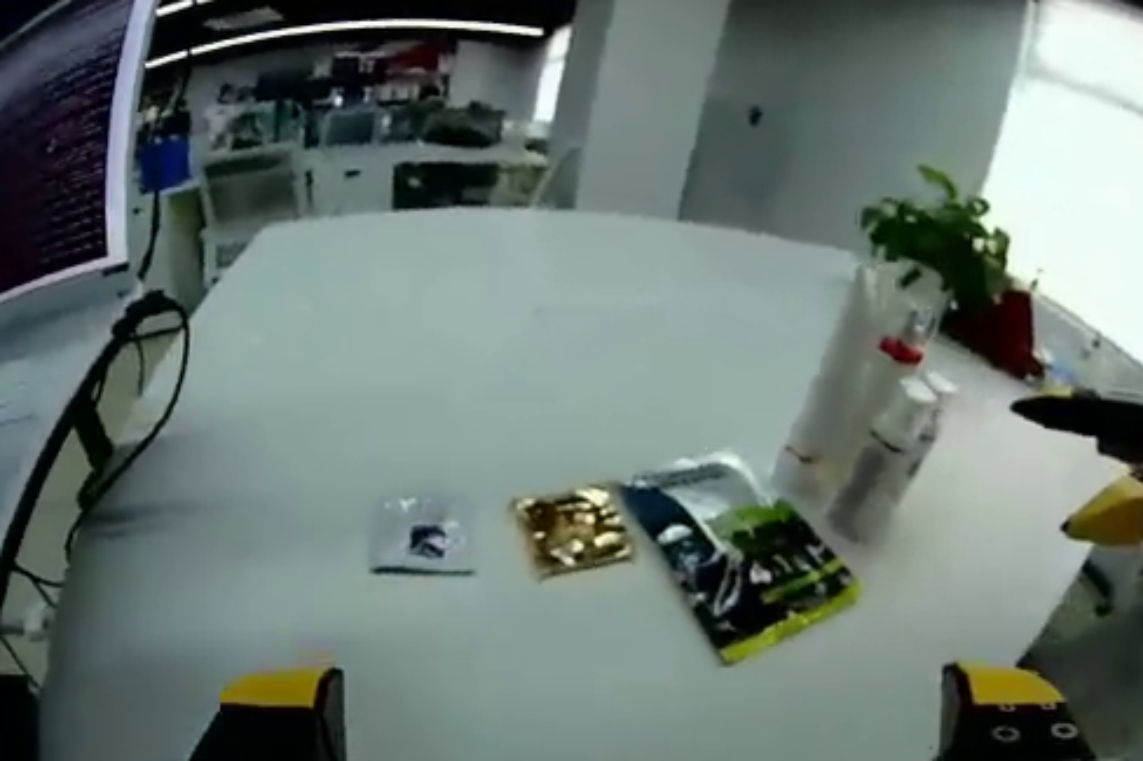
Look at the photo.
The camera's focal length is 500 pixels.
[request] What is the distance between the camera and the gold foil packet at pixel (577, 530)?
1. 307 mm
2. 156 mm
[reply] 1
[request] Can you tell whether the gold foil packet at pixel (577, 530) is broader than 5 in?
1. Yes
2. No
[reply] 2
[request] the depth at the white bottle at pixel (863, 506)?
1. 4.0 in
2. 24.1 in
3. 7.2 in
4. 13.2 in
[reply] 4
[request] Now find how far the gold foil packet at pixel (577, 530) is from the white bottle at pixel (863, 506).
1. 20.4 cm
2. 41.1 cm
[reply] 1
